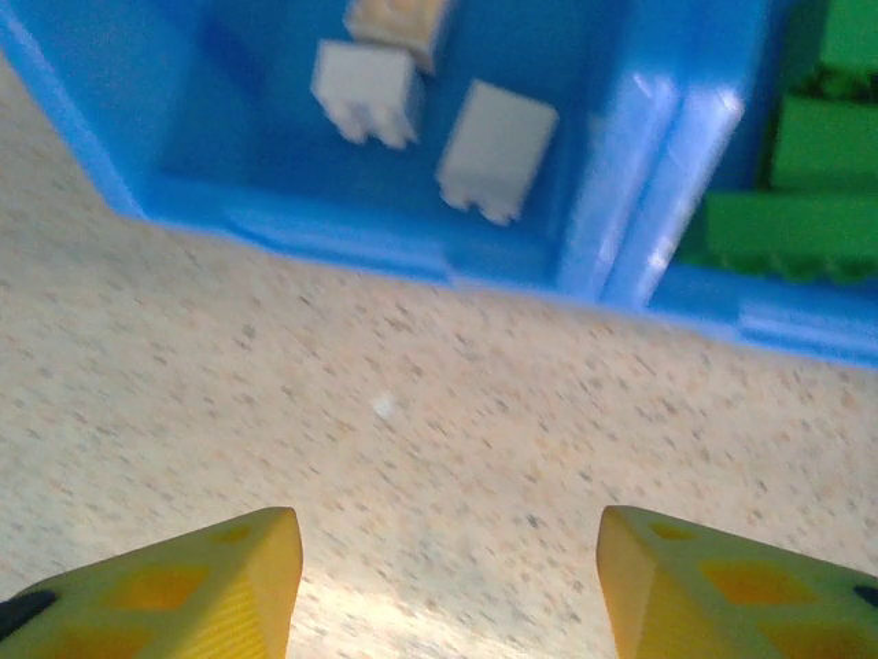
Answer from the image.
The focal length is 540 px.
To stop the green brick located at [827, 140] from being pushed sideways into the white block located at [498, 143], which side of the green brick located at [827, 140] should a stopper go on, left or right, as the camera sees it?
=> Left
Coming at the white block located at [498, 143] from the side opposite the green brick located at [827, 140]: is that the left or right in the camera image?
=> Left
